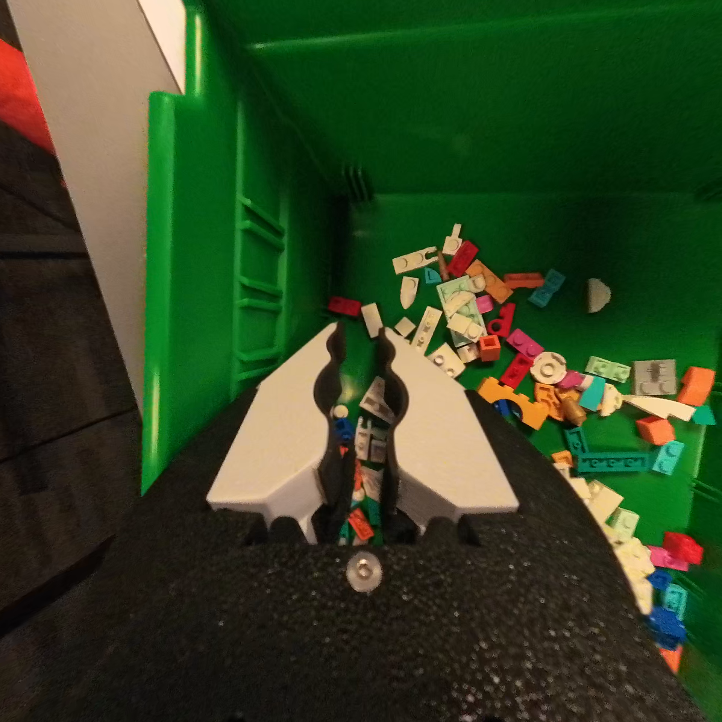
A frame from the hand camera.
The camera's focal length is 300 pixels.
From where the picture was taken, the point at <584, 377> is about 140mm away.
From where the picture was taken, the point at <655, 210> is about 136mm away.
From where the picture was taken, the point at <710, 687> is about 129mm away.
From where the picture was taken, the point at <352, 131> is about 113mm away.
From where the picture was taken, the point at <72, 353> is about 1095mm away.
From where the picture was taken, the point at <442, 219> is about 151mm away.
